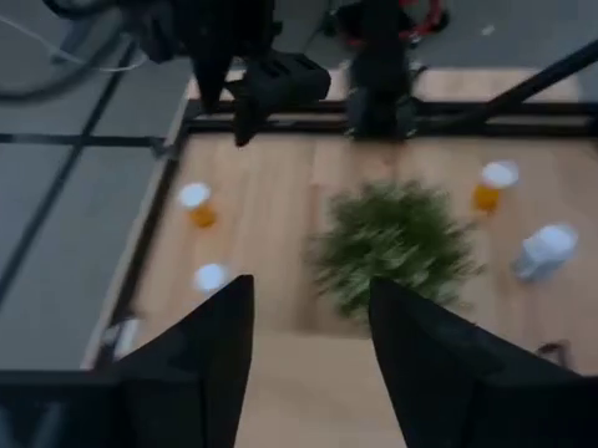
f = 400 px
**Give me the range from the camera to the spot at pixel 403,393. Report lengths in cm. No need to be exact.**
around 9 centimetres

**Camera distance of the spot at pixel 498,248 (cm)? No need to be exact.**
around 61 centimetres

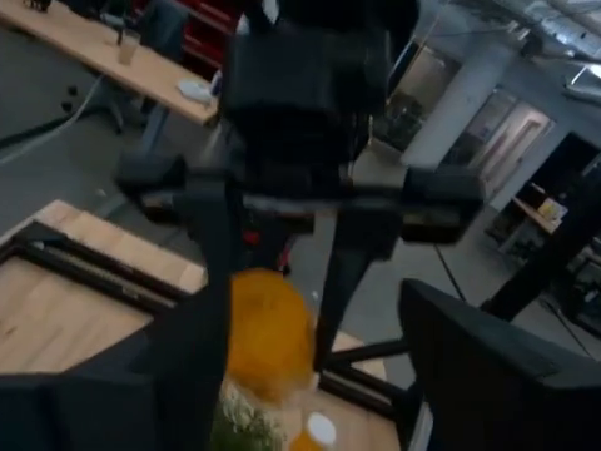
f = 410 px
**Give me the range from the camera to the spot at pixel 473,67. Report lengths in cm. No need to be exact.**
around 546 centimetres

**Camera distance of the spot at pixel 281,312 (cm)? No need to be exact.**
around 16 centimetres

